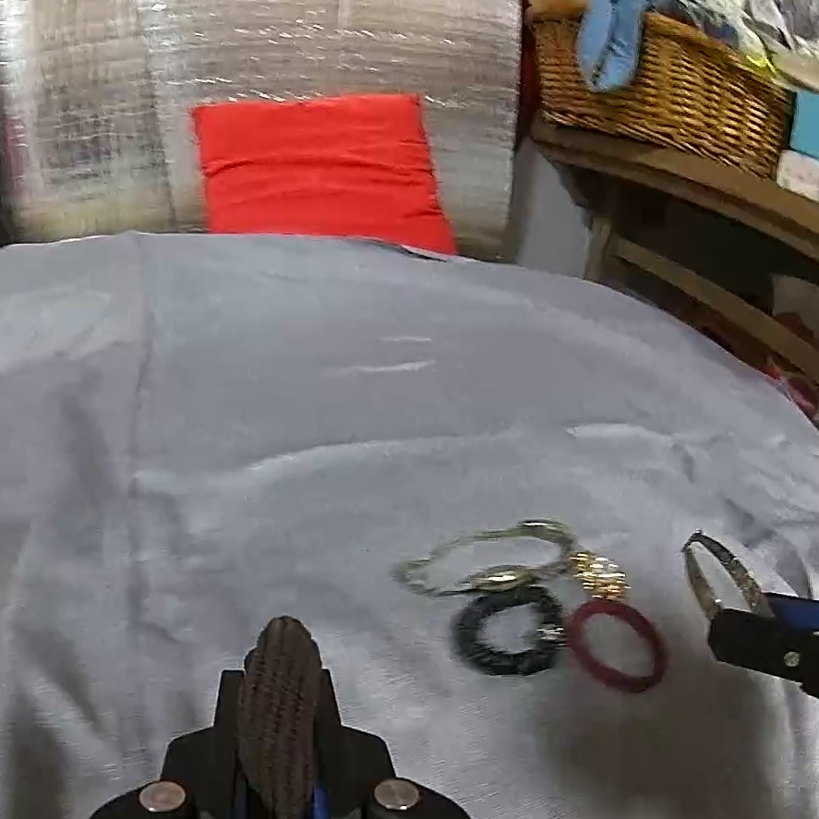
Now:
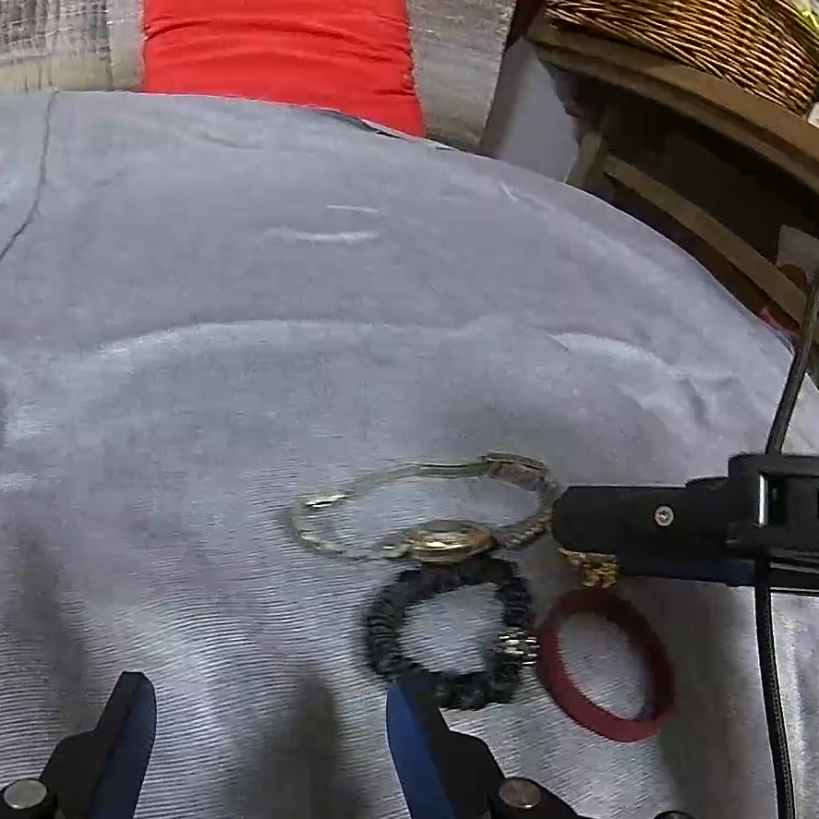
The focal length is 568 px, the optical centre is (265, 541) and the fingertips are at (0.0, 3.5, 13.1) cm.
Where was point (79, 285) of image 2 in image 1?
[207, 417]
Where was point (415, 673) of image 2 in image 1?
[490, 655]
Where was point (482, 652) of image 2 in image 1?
[531, 641]
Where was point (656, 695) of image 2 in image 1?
[655, 661]
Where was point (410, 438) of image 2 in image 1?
[471, 515]
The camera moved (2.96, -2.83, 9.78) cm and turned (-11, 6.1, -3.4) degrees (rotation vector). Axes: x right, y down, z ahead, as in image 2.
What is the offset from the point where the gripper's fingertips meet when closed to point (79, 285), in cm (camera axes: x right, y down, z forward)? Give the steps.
Same point in image 1: (207, 417)
Lens distortion: too large to triangulate
Depth ≈ 28.0 cm
Right of the camera ≈ -10.3 cm
Down from the camera ≈ -14.2 cm
From the fingertips = (right, down, depth) - fingertips = (-10.3, -14.2, 28.0) - (0.0, 3.5, 13.1) = (-10.3, -17.7, 14.9) cm
Between the fingers? no
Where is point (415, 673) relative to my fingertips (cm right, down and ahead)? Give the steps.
Same point in image 1: (490, 655)
Lens distortion: noticeable, but triangulation still works here
With the camera's turn undone = (490, 655) rotated by (11, -6.1, 3.4) degrees = (415, 553)
Parallax in y = 553 - 673 = -120 px
Pixels from centre = 553 - 541 = 12 px
Depth = (focal length * move down - pixels from centre * move ahead) / parallax = (568 * (-2.83) - 12 * 9.78) / (-120) = (-1607.44 - 117.36) / (-120) = -1724.8 / (-120) = 14.4 cm
Right of the camera ≈ 4.0 cm
Down from the camera ≈ 3.5 cm
From the fingertips = (right, down, depth) - fingertips = (4.0, 3.5, 14.4) - (0.0, 3.5, 13.1) = (4.0, 0.0, 1.3) cm
Between the fingers? maybe
